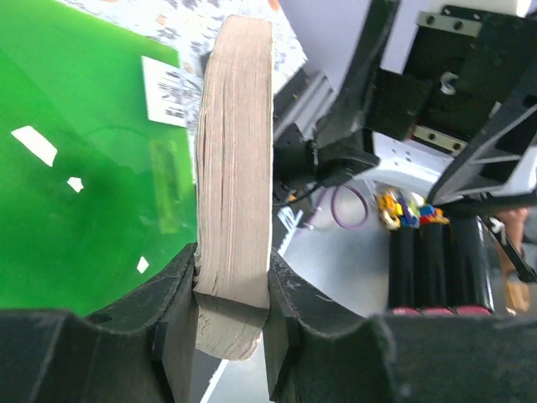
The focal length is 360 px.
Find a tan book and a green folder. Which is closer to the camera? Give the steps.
Tan book: at (234, 138), depth ≈ 13.2 cm
Green folder: at (27, 228), depth ≈ 26.9 cm
Comparison: 13.2 < 26.9
Closer: tan book
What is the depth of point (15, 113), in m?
0.28
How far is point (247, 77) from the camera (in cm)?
14.3
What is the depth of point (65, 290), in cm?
28.3
